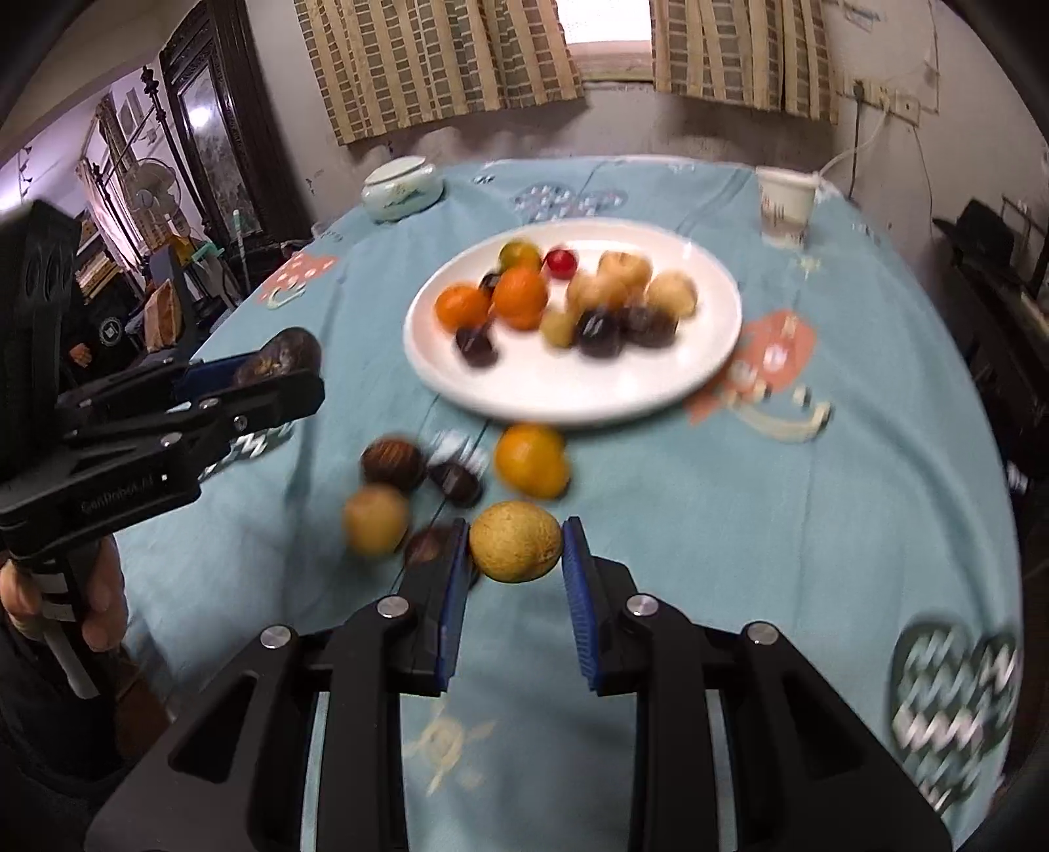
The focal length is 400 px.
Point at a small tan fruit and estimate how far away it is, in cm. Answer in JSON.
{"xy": [515, 539], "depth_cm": 10.7}
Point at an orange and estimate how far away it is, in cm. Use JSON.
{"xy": [533, 465], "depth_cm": 20.3}
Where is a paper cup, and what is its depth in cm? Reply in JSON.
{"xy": [788, 193], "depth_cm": 28.5}
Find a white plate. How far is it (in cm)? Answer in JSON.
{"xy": [537, 383], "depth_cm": 26.8}
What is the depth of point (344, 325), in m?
0.378
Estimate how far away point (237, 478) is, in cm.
27.4
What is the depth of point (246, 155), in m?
1.007
